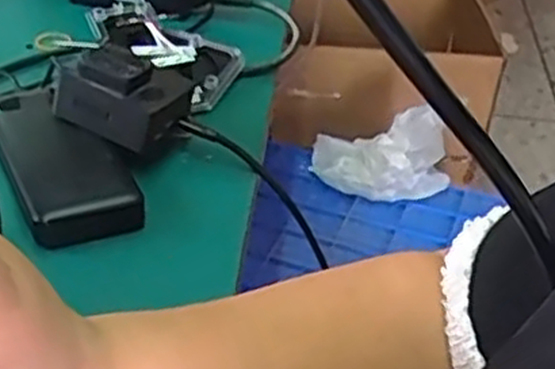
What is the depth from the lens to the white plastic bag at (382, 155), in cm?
125.1
